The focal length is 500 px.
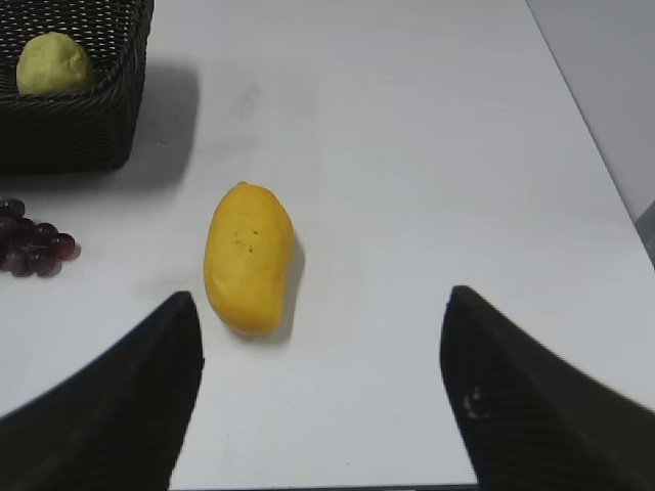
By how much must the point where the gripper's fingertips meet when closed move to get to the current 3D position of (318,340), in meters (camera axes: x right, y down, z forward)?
(-0.007, 0.056, 0.238)

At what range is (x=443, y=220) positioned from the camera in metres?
0.424

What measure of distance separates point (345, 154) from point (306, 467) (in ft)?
0.882

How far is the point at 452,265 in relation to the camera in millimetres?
397

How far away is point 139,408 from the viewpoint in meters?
0.085

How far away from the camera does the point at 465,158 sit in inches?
18.36

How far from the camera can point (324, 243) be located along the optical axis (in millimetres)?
409

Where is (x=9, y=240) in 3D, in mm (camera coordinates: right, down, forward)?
(-247, 11, 391)

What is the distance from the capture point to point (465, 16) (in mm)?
603

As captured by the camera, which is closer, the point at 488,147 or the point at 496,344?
the point at 496,344

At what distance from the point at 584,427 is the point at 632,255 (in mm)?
396

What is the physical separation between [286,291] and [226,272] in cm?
6.3

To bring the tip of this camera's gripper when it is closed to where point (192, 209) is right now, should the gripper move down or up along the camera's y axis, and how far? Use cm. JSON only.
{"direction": "up", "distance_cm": 4.1}

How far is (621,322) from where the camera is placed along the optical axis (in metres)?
0.369

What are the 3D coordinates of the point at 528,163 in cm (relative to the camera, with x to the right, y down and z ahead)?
(18.2, -5.8, 46.3)

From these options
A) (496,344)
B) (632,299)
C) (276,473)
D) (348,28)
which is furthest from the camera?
(348,28)

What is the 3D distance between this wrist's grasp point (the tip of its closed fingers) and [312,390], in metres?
0.234

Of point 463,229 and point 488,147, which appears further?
point 488,147

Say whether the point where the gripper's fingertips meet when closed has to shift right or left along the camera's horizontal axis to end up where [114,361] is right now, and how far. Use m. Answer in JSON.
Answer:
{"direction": "left", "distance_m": 0.036}

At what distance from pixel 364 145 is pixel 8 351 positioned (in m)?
0.329

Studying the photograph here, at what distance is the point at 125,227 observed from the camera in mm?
418

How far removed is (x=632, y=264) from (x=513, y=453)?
377mm

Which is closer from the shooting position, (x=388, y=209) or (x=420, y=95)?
(x=388, y=209)

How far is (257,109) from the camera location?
19.91 inches

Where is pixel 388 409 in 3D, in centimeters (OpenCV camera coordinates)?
(3.8, 12.0, 33.1)

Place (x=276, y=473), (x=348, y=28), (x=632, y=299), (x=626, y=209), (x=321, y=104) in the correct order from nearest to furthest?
(x=276, y=473), (x=632, y=299), (x=626, y=209), (x=321, y=104), (x=348, y=28)

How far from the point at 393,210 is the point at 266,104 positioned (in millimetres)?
180
